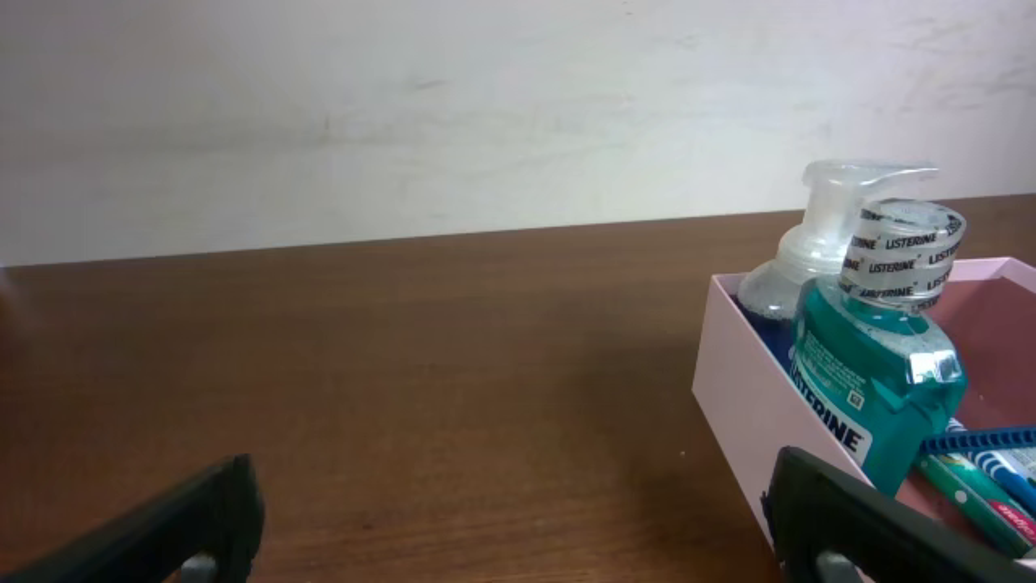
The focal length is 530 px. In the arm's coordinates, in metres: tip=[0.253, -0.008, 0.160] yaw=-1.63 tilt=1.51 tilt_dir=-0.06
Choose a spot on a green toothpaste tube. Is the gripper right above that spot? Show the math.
Green toothpaste tube: pixel (988, 504)
Where the gripper would land: below the picture
Offset right in the picture: about 0.232 m
Offset up in the picture: about 0.112 m
Picture right, in the arm's axes = (cos(yaw), sin(yaw)) = (cos(-1.63), sin(-1.63)) = (-0.059, -0.998)
Picture up, in the arm's axes = (-sin(yaw), cos(yaw)) = (0.998, -0.059)
Move = offset right * picture right + offset up * picture up = 0.232 * (-0.059, -0.998) + 0.112 * (0.998, -0.059) = (0.098, -0.238) m
Target = tip + move = (0.253, -0.008) + (0.098, -0.238) = (0.351, -0.246) m
Distance to move = sqrt(0.098^2 + (-0.238)^2) = 0.257 m
Lined up (within 0.02 m)? 0.257 >= 0.02, so no
